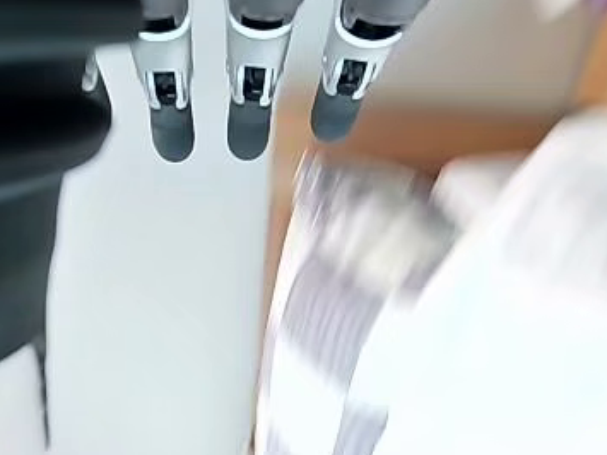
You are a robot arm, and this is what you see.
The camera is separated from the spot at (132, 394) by 833 millimeters.
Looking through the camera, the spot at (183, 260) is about 763 millimeters away.
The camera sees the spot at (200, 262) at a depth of 765 millimeters.
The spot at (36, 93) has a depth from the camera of 54 millimeters.
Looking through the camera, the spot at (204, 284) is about 776 millimeters away.
